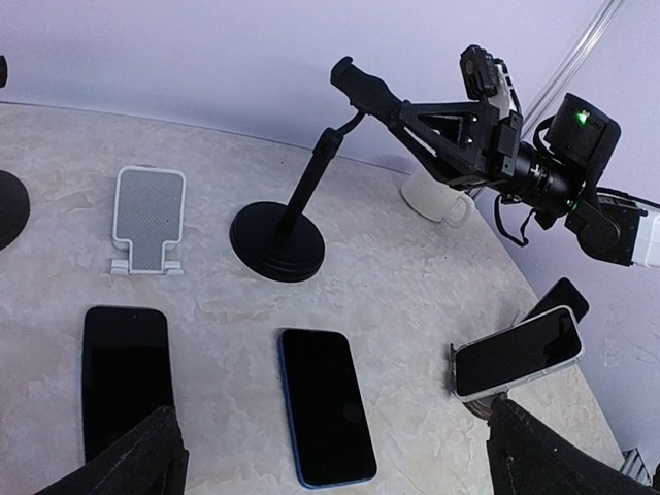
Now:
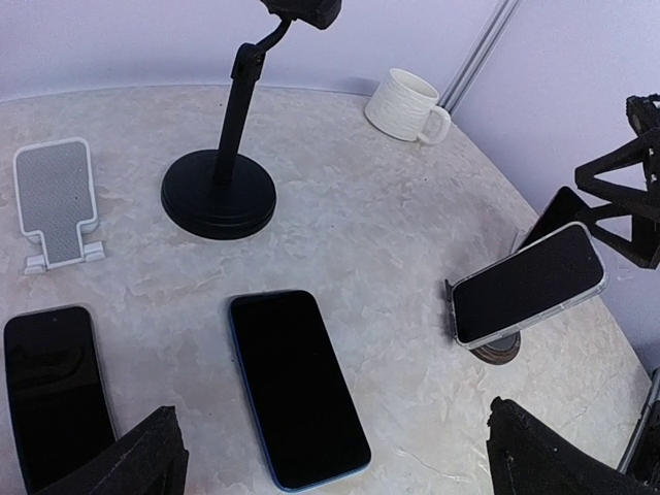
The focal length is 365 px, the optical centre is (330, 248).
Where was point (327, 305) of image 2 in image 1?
[355, 349]
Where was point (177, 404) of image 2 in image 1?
[228, 404]
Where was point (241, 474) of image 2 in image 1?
[273, 468]
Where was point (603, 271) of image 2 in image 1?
[581, 346]
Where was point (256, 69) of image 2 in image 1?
[333, 150]
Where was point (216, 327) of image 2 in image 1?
[267, 349]
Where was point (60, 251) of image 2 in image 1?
[144, 260]
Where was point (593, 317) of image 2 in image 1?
[576, 395]
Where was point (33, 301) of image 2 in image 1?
[112, 297]
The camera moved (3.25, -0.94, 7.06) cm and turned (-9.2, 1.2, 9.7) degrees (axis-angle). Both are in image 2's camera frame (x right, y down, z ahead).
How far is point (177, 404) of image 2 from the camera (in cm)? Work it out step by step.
Same point in image 1: (228, 404)
Lens distortion: too large to triangulate
Estimated depth ≈ 21.0 cm
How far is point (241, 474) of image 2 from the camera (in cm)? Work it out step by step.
Same point in image 1: (273, 468)
Lens distortion: too large to triangulate
Estimated depth ≈ 19.5 cm
